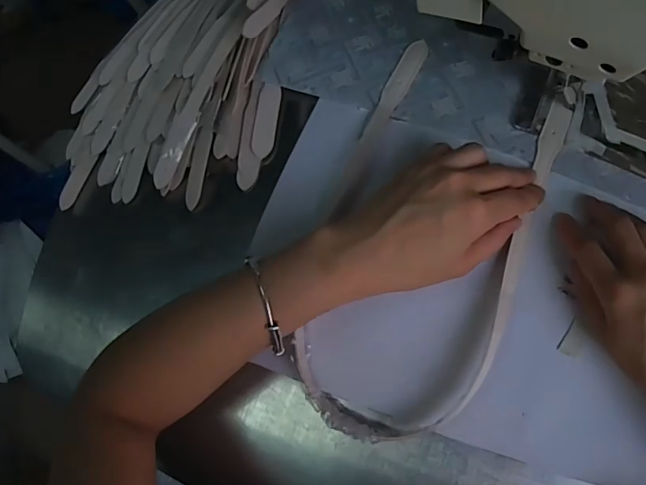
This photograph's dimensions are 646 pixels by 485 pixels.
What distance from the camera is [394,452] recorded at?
12.56 inches

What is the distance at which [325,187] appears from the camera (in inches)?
15.11

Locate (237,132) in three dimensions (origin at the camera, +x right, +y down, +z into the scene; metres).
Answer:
(-0.079, -0.098, 0.425)

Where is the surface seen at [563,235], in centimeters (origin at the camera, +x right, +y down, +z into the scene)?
(17.3, -0.9, 32.4)

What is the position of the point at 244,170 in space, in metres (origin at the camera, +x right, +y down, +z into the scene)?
(-0.068, -0.062, 0.410)

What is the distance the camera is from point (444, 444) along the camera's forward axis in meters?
0.311

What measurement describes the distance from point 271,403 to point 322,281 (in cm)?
12.0

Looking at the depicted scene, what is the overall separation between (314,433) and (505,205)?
21.1 cm

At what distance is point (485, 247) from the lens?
316 mm

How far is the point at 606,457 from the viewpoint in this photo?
0.276m

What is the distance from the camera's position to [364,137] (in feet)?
1.275

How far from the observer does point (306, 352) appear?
1.158 feet

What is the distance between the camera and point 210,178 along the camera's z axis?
0.427 m

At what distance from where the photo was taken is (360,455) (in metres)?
0.327
